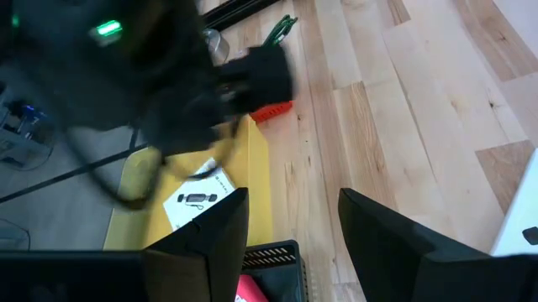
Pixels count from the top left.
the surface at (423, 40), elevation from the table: 0 inches
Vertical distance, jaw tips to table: 9 inches
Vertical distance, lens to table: 13 inches
